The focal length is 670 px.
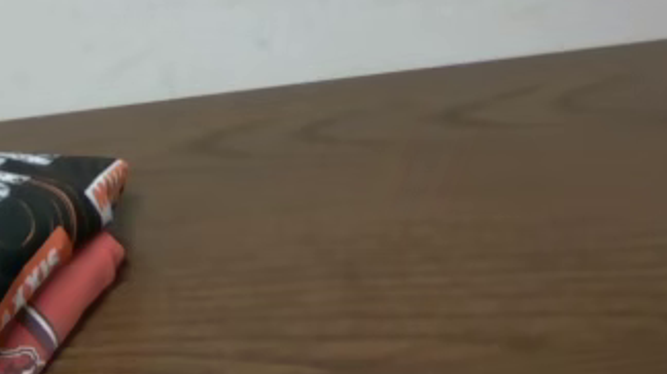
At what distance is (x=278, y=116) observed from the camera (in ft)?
1.85

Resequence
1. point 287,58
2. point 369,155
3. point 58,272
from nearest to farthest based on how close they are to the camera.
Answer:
point 58,272 → point 369,155 → point 287,58

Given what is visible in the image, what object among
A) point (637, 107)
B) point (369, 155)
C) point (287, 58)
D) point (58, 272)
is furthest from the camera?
point (287, 58)

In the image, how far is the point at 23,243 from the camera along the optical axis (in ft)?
0.97

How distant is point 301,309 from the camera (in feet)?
1.18

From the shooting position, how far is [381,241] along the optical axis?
16.05 inches

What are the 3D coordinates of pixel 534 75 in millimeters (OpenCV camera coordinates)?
(168, -96, 599)

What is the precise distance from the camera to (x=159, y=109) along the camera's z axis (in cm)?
58.8

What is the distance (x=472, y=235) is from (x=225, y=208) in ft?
0.52

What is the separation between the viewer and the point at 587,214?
1.383ft

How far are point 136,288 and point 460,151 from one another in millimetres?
249

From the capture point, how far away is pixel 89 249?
1.146ft

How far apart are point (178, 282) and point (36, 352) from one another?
93mm

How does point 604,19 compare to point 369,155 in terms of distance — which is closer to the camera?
point 369,155

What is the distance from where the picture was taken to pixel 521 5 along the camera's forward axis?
619 mm

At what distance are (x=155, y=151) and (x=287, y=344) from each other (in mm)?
245

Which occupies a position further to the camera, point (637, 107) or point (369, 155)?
point (637, 107)

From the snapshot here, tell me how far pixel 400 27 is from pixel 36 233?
0.40 meters

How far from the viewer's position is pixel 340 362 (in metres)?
0.33

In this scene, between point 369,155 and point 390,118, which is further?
point 390,118

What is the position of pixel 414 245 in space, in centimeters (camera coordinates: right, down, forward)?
(4.6, 3.5, 40.4)

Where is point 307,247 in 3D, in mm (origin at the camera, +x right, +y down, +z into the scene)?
(-17, 37, 406)

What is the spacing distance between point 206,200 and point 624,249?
0.26m
